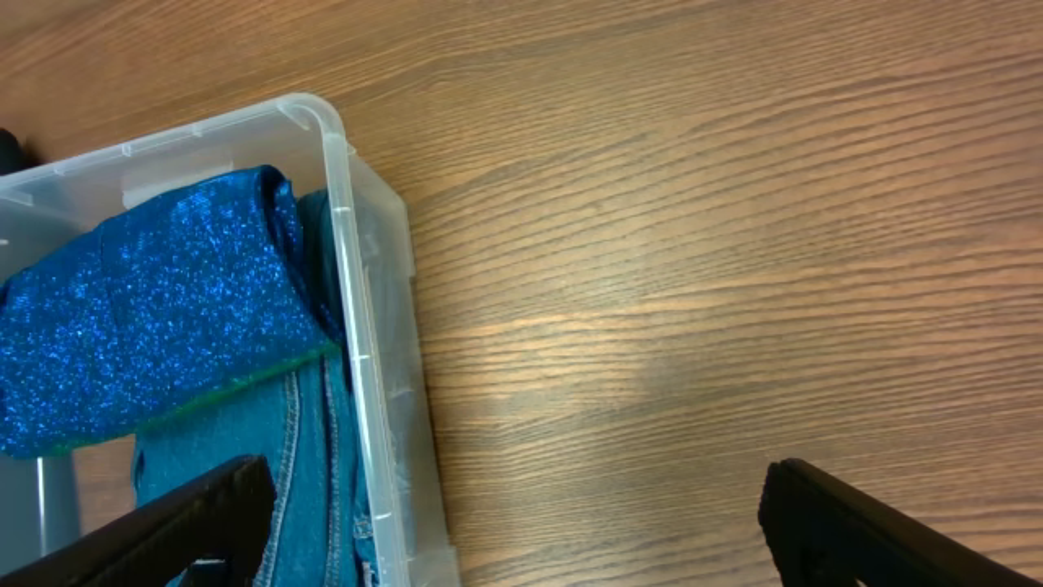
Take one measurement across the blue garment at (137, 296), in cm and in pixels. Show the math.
Physical size ≈ 12.7 cm
Edges: (109, 218), (178, 410)
Apparent size = √((178 - 109)² + (410 - 218)²) = 204 px
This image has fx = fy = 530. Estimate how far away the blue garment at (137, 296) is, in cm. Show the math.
Depth = focal length × physical size / apparent size = 530 × 12.7 / 204 = 33.0 cm
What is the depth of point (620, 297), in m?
0.39
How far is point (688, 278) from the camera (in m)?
0.38
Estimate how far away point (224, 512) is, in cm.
8.0
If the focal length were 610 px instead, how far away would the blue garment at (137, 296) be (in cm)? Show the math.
Depth = focal length × physical size / apparent size = 610 × 12.7 / 204 = 38.0 cm
